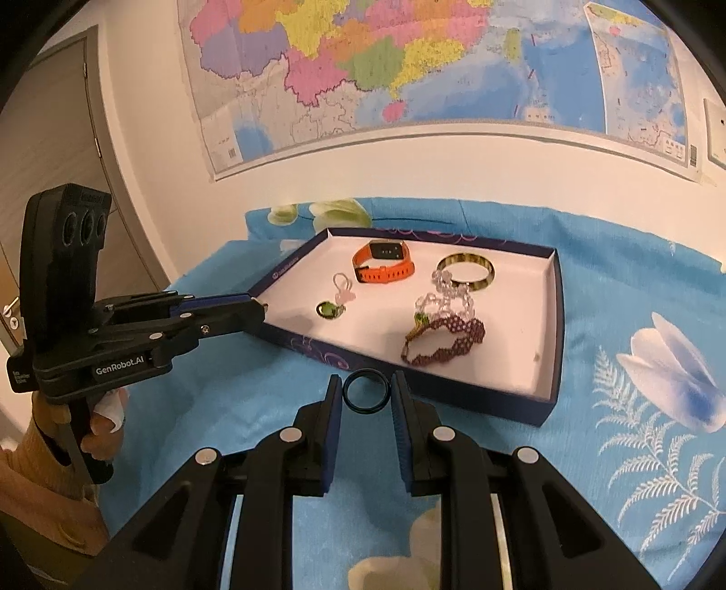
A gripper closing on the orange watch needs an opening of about 0.066m.
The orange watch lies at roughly 0.325m from the camera.
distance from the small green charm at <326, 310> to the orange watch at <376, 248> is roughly 0.108m
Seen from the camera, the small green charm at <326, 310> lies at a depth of 0.266m.
